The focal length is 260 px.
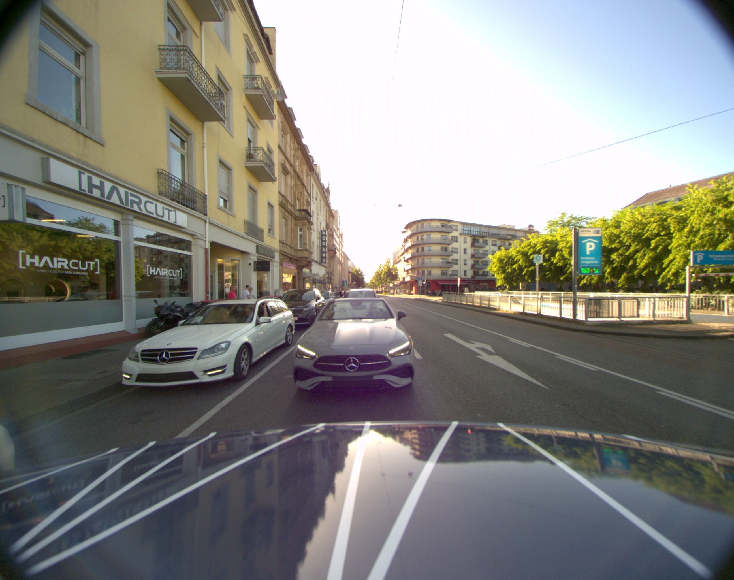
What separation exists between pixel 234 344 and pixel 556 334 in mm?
10545

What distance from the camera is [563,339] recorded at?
8553mm

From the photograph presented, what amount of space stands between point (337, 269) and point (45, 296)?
161 feet

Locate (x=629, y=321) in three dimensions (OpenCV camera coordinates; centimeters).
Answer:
(1243, 135, 1229)

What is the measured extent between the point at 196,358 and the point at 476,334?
8326mm

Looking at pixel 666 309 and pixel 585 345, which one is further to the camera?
pixel 666 309

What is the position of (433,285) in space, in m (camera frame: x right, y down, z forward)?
(15.72, -1.68, 62.09)

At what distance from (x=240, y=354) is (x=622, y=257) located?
26.9 metres

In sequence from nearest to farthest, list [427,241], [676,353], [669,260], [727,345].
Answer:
[676,353], [727,345], [669,260], [427,241]

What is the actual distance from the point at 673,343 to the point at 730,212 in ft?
31.1

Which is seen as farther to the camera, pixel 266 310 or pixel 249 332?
pixel 266 310

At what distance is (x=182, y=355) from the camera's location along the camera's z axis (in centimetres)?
396

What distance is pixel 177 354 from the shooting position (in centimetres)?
399

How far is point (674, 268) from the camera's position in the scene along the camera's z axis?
15.3 m

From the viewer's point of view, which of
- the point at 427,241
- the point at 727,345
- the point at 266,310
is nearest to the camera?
the point at 266,310

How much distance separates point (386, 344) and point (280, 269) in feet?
57.7

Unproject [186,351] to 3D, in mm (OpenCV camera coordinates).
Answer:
(-2894, 922, 4100)

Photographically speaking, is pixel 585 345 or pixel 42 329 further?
pixel 585 345

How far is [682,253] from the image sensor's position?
1516cm

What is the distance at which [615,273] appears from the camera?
2057 cm

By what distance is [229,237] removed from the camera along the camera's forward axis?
12.6 meters

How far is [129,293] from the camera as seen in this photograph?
23.9ft

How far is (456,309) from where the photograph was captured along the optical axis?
1986cm
